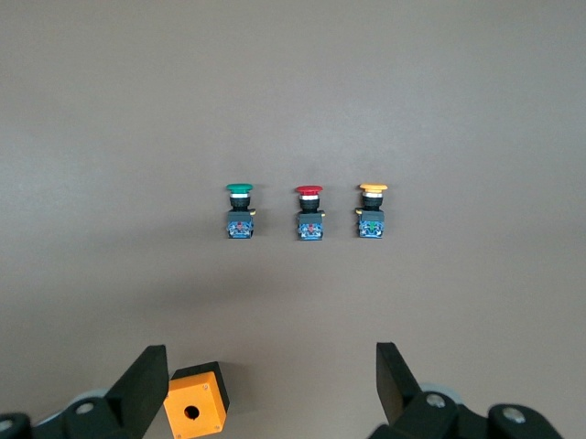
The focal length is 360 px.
**What is the Euclidean distance between pixel 206,114 and pixel 254,409? Measure in cm.**
47.2 cm.

**Along the viewing direction, how far away is pixel 480,47? Measure in cm.**
50.3 cm.

**How far is pixel 194,59 to pixel 89,214? Measure in cm.**
28.1 cm.

**Looking at this photo, what's the depth of pixel 254,409? Measure in cm.**
57.6 cm.

**Find the distance between pixel 194,59 and the camera. Measure in cm.**
50.8 cm.

